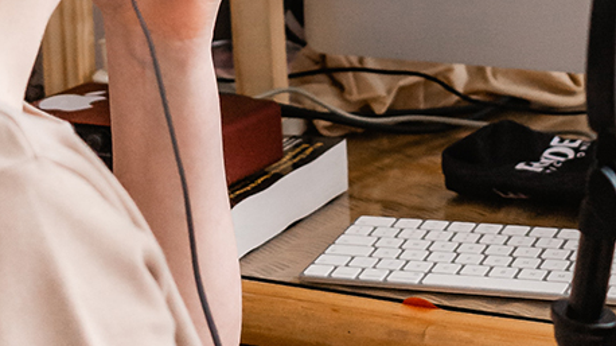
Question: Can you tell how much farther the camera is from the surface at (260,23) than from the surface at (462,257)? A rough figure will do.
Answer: 0.4 meters

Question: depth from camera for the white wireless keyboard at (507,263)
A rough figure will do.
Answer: 1.3 meters

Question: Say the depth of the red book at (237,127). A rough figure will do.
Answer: 1.4 meters

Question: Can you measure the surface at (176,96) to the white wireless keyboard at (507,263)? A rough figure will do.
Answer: 0.2 meters

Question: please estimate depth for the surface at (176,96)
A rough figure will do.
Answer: 1.3 meters

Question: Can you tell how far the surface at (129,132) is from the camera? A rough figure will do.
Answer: 1.3 meters

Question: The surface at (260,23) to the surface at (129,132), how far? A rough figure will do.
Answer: 0.4 meters

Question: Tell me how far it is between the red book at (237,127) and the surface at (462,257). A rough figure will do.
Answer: 0.2 meters

